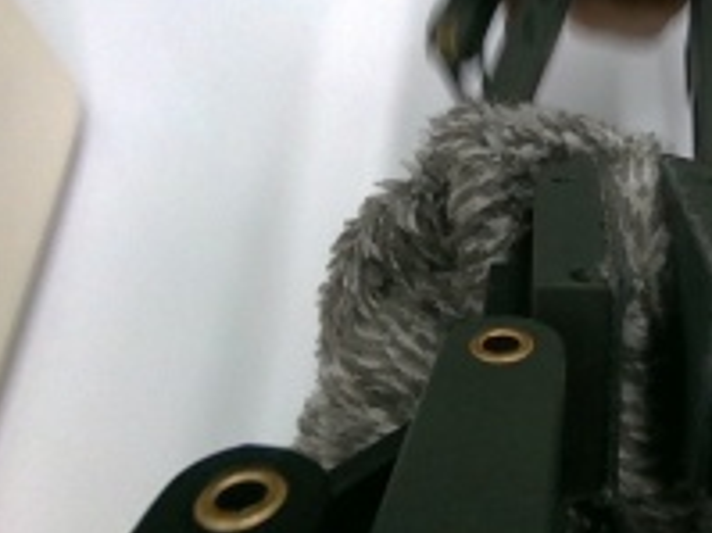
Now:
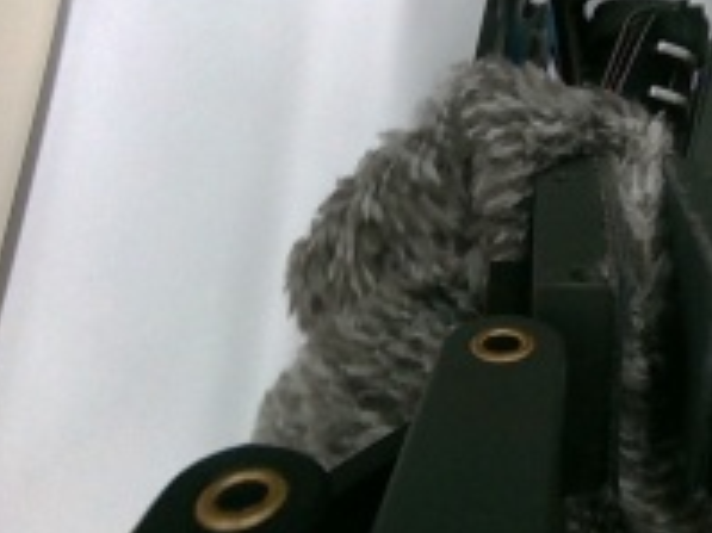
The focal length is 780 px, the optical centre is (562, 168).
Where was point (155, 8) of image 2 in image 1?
[161, 155]
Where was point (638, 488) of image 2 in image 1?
moved
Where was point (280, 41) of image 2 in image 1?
[278, 183]
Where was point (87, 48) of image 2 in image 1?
[95, 190]
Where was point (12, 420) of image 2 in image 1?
out of view
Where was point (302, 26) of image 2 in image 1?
[298, 170]
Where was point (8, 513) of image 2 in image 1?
out of view
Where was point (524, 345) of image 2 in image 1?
on the gripper
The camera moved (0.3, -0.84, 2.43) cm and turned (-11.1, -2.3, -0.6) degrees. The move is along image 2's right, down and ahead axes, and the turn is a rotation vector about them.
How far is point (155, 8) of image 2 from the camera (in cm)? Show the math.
Match in image 1: (161, 155)
Lens distortion: small
Corrected for the turn = (161, 155) rotated by (11.1, 2.3, 0.6) degrees = (192, -1)
Disparity in x = 192 - 155 = 37 px
Pixels from centre = 192 - 562 = -370 px
Depth = (focal length * move right - pixels from centre * move ahead) / disparity = (780 * 0.3 - (-370) * 2.43) / 37 = (234 - (-899.1)) / 37 = 1133.1 / 37 = 30.6 cm
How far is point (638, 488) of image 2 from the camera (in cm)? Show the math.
Match in image 1: it moved, so can't triangulate
Depth by eye ~ 9.2 cm
